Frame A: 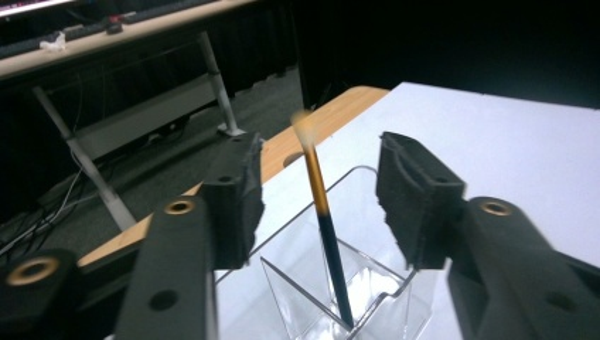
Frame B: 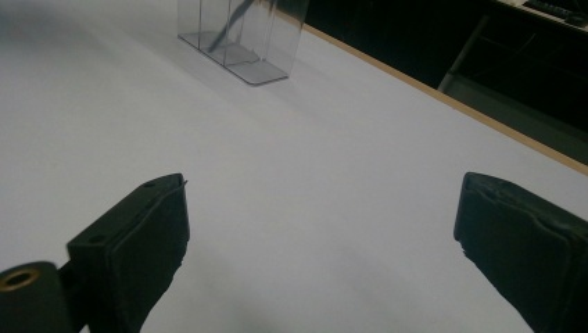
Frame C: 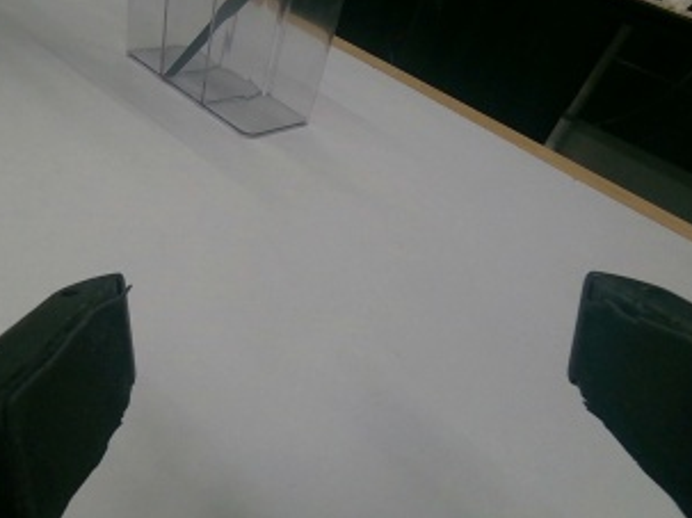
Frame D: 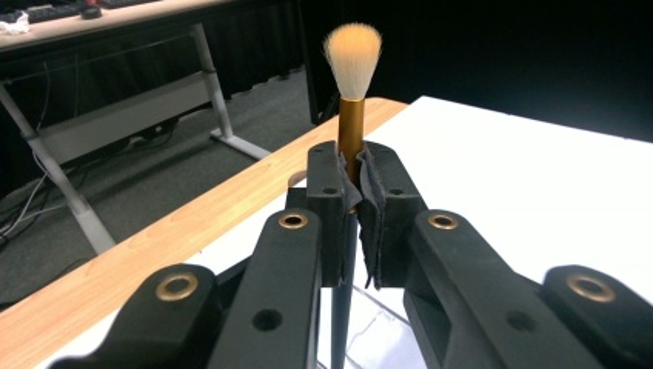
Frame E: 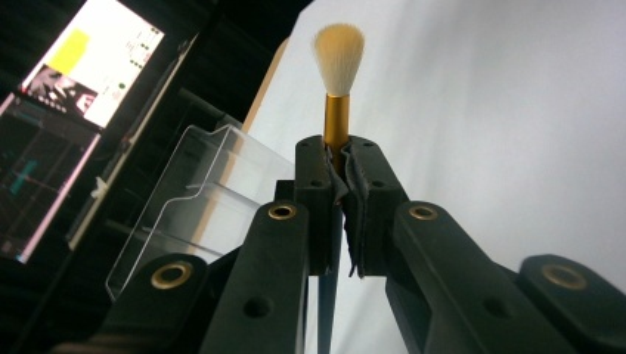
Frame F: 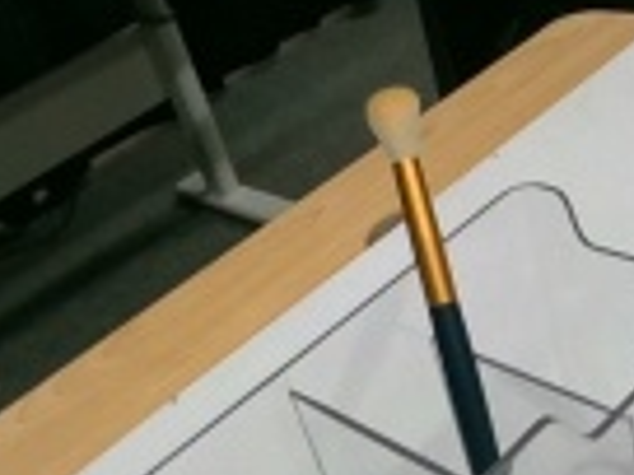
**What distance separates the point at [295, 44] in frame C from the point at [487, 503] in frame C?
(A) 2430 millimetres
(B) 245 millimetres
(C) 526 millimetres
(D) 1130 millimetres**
B

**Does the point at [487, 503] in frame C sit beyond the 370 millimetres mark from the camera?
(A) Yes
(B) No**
B

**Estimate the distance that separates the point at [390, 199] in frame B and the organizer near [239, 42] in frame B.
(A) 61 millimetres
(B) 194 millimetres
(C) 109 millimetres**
B

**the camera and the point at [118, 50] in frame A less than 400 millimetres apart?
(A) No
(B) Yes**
A

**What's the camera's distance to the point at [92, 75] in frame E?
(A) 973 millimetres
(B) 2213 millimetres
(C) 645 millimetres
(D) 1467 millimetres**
D

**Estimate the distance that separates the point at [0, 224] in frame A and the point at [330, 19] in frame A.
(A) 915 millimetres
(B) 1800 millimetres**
B

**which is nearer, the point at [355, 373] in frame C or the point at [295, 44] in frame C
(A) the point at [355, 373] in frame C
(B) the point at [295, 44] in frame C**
A

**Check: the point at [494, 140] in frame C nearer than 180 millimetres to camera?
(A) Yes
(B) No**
B

